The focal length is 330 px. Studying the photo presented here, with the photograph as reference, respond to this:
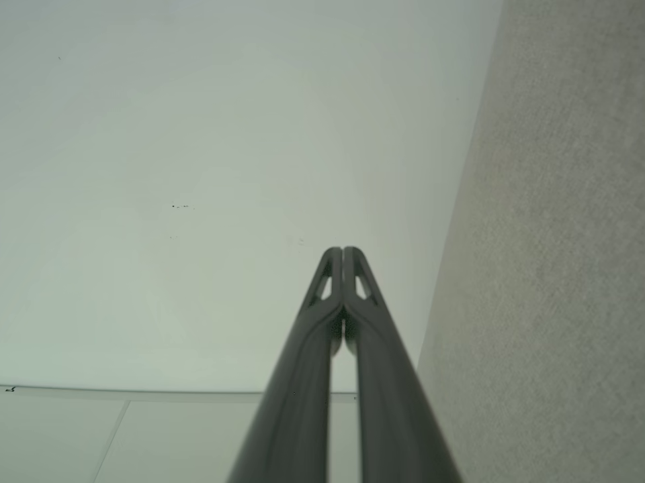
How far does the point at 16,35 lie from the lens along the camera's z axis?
49.3 cm

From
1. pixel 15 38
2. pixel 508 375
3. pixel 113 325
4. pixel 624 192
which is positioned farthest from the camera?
pixel 113 325

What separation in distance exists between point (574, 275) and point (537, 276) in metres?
0.035

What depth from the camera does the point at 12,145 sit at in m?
0.575

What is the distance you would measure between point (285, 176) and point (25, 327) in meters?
0.731

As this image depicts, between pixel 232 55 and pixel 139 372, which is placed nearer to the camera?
pixel 232 55

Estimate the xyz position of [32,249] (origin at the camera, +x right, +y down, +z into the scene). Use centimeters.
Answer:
(-59.0, 1.7, 67.5)

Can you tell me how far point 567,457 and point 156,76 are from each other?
684mm

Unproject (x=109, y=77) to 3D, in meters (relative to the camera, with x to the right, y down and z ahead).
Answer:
(-0.349, -0.269, 0.539)

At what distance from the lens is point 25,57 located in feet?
1.676

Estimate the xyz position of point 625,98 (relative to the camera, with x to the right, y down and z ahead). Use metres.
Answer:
(0.144, -0.068, 0.142)

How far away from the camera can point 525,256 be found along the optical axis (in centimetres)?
22.4

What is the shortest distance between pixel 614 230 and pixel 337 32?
1.613ft

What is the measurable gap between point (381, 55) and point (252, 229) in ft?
1.244

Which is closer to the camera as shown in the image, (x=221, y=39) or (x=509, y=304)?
(x=509, y=304)

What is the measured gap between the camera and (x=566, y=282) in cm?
18.2

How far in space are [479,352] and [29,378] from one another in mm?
1111

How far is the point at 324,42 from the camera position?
0.511 meters

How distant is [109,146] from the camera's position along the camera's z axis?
57.4 centimetres

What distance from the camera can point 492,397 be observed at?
0.899 feet

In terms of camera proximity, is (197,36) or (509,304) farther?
(197,36)

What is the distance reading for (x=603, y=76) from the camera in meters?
0.156

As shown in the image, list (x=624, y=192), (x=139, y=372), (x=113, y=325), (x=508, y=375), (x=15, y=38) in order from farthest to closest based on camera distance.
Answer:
(x=139, y=372)
(x=113, y=325)
(x=15, y=38)
(x=508, y=375)
(x=624, y=192)
